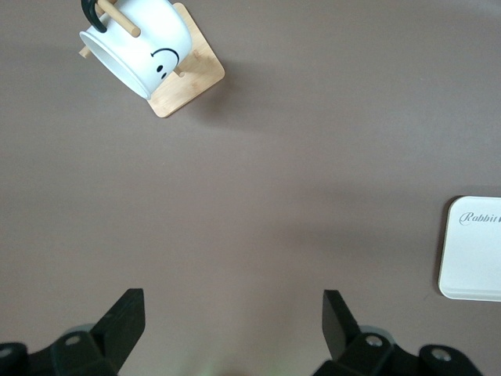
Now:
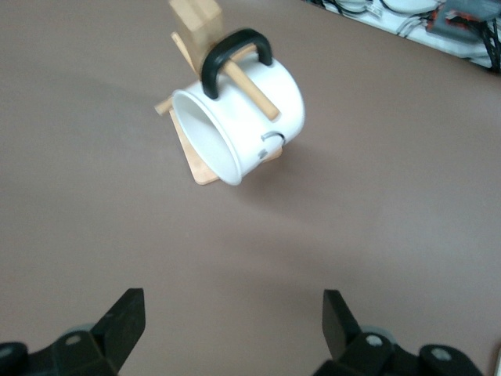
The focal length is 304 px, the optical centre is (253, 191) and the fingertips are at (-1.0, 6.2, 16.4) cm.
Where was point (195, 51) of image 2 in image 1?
out of view
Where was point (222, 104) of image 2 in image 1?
[109, 35]
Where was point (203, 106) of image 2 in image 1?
[96, 40]
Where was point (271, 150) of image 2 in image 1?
[167, 63]
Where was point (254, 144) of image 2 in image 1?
[147, 62]
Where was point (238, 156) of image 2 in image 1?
[137, 75]
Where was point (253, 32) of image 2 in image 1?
out of view
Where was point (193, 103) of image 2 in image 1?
[90, 39]
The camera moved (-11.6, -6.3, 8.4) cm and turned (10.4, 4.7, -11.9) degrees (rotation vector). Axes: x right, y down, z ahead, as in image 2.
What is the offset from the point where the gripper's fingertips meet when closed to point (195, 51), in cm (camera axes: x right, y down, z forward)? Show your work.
Match in image 1: out of view, so can't triangulate
Depth by eye ~ 22.8 cm
Right of the camera = (x - centre x) * depth / focal length = (195 - 253) * 22.8 / 304 = -4.4 cm
Down from the camera = (y - centre y) * depth / focal length = (51 - 191) * 22.8 / 304 = -10.5 cm
From the fingertips = (right, down, depth) - fingertips = (-4.4, -10.5, 22.8) - (-1.0, 6.2, 16.4) = (-3.4, -16.7, 6.4) cm
Would the fingertips close on that exact spot? no
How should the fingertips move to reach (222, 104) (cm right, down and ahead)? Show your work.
Match in image 1: (109, 35)
Lens distortion: small
With the camera's turn undone = (109, 35) rotated by (-10.4, -4.7, 11.9) degrees = (119, 68)
Disparity in x = 119 - 222 = -103 px
Pixels from centre = 119 - 253 = -134 px
Depth = (focal length * move right - pixels from centre * move ahead) / disparity = (304 * (-11.6) - (-134) * 8.4) / (-103) = (-3526.4 - (-1125.6)) / (-103) = -2400.8 / (-103) = 23.3 cm
Right of the camera = (x - centre x) * depth / focal length = (222 - 253) * 23.3 / 304 = -2.4 cm
Down from the camera = (y - centre y) * depth / focal length = (104 - 191) * 23.3 / 304 = -6.7 cm
From the fingertips = (right, down, depth) - fingertips = (-2.4, -6.7, 23.3) - (-1.0, 6.2, 16.4) = (-1.4, -12.9, 6.9) cm
Would the fingertips close on that exact spot? no
